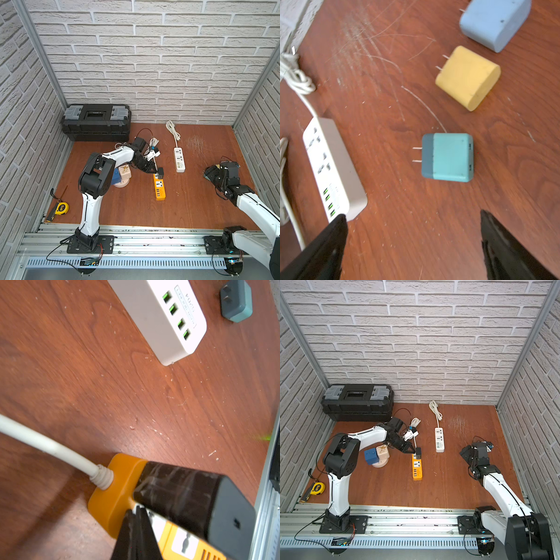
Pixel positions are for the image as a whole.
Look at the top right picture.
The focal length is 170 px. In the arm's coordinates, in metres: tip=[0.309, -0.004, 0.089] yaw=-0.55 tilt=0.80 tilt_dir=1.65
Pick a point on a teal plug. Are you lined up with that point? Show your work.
Teal plug: at (450, 157)
Where the gripper would land if lowered vertically: (461, 197)
Offset right in the picture ≈ 0.001 m
Offset up in the picture ≈ 0.036 m
Picture right, in the arm's axes = (cos(yaw), sin(yaw)) = (cos(-0.55), sin(-0.55)) = (0.853, -0.523)
Picture up, in the arm's axes = (-sin(yaw), cos(yaw)) = (0.523, 0.853)
Move = offset right * picture right + offset up * picture up = 0.001 * (0.853, -0.523) + 0.036 * (0.523, 0.853) = (0.020, 0.030) m
New position = tip + move = (0.309, -0.004) + (0.020, 0.030) = (0.329, 0.026) m
Distance to move = sqrt(0.020^2 + 0.030^2) = 0.036 m
Lined up (within 0.02 m)? 0.036 >= 0.02, so no
